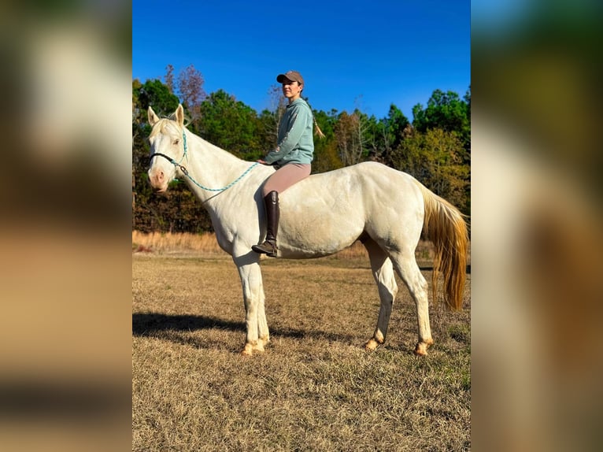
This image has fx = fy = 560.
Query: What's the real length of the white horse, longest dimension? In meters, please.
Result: 2.75 metres
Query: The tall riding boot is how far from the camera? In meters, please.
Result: 4.52 metres
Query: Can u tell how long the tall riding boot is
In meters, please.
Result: 0.51 metres
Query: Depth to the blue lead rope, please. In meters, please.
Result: 4.74 metres
